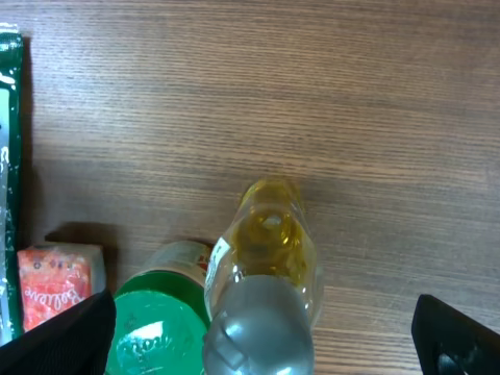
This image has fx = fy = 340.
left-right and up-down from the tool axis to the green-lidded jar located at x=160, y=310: 5.4cm left; 6.1cm down
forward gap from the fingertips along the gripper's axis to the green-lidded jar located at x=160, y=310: 6.1cm
